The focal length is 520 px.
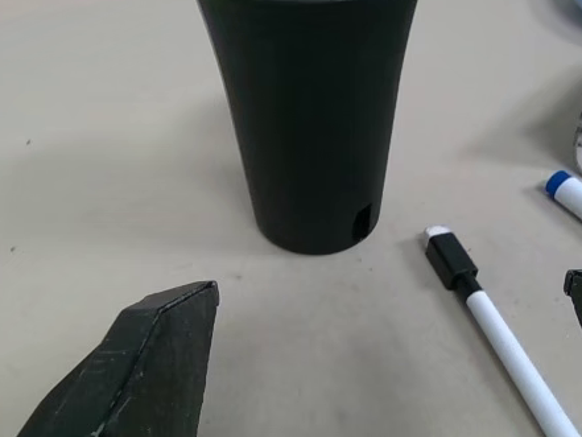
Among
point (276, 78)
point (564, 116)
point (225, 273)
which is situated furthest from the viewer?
point (564, 116)

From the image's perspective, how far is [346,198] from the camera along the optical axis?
18.7cm

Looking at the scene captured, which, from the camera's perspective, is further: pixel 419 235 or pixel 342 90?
pixel 419 235

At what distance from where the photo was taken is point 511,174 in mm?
236

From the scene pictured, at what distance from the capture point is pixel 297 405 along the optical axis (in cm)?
16.1

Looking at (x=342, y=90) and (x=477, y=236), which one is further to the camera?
(x=477, y=236)

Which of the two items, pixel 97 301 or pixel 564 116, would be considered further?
pixel 564 116

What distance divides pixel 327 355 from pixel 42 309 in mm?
104

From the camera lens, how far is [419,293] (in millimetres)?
189

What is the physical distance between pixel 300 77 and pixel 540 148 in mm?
156

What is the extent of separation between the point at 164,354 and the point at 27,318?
0.137m

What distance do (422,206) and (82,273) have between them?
5.51 inches

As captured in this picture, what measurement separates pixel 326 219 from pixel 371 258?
2.6 centimetres

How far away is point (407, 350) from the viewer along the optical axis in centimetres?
17.3

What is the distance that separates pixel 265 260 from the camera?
20.5 cm

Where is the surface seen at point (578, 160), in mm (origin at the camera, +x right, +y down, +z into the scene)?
(135, -28, 233)

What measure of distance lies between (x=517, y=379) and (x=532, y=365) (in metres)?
0.013

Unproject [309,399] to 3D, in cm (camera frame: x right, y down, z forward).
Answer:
(0.6, 5.7, 16.2)

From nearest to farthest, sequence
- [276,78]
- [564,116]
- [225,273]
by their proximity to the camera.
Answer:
[276,78] → [225,273] → [564,116]

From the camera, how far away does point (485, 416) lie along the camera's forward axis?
6.10 inches

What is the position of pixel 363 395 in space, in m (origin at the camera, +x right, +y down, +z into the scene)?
(0.023, 0.056, 0.162)

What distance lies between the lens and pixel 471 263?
18.6 cm

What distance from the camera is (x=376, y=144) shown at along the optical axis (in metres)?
0.180
